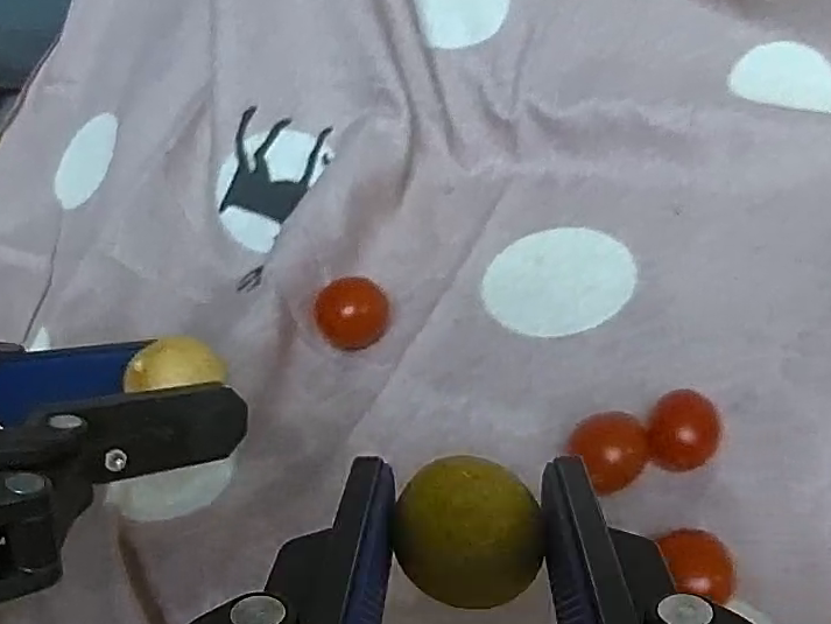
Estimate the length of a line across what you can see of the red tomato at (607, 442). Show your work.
Physical size ~ 2.5 cm
Opposite edges: (590, 417), (633, 479)
Apparent size = sqrt((633 - 590)**2 + (479 - 417)**2) = 75 px
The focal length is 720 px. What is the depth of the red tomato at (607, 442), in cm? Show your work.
Distance = focal length * physical size / apparent size = 720 * 2.5 / 75 = 24.0 cm
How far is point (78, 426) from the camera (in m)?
0.121
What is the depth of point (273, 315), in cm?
28.6
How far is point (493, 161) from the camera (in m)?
0.382
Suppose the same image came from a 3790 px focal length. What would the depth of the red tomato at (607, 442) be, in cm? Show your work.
Distance = focal length * physical size / apparent size = 3790 * 2.5 / 75 = 126.3 cm
